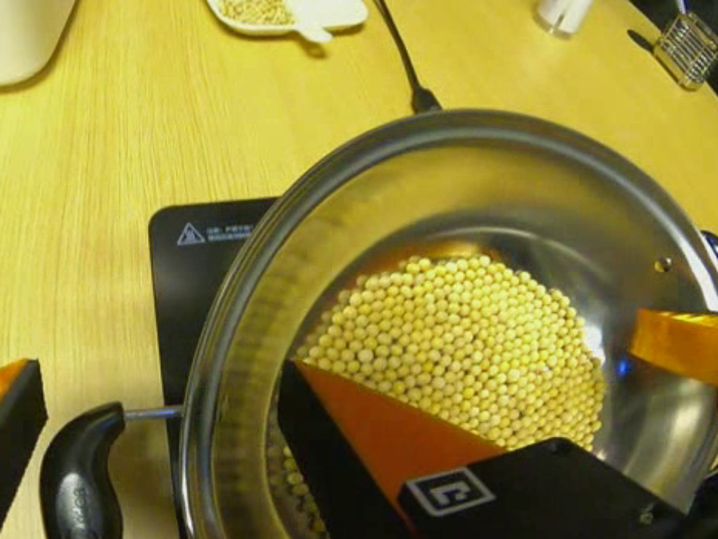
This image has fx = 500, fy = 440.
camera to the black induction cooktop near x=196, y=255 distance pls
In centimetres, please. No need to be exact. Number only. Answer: 23
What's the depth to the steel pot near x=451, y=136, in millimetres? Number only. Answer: 197
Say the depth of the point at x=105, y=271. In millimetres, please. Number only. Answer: 253
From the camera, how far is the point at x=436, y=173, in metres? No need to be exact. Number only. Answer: 0.21
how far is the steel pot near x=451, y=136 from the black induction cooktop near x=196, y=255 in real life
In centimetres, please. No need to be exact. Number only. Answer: 13
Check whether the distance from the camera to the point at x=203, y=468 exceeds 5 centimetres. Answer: yes
